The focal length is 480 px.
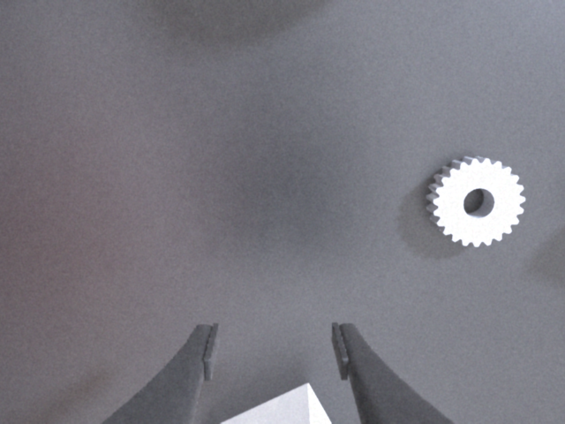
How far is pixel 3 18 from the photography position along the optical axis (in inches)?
6.11

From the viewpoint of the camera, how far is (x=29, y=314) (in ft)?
0.577

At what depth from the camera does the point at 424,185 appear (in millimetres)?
164

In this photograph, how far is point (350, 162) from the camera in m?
0.163

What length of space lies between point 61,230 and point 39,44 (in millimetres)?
63

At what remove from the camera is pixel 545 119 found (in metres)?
0.159

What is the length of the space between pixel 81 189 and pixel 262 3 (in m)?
0.087

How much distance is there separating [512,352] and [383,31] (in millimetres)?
121

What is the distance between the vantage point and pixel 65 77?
0.521ft

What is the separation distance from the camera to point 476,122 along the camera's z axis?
0.160 m

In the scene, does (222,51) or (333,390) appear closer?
(222,51)

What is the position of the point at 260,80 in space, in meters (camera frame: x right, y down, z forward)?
(-0.007, -0.043, 0.158)

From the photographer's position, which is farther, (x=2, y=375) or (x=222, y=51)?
(x=2, y=375)

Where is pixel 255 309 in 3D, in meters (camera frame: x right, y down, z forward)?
(-0.010, 0.035, 0.174)

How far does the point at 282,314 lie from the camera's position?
6.86 inches

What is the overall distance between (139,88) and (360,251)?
0.093 m
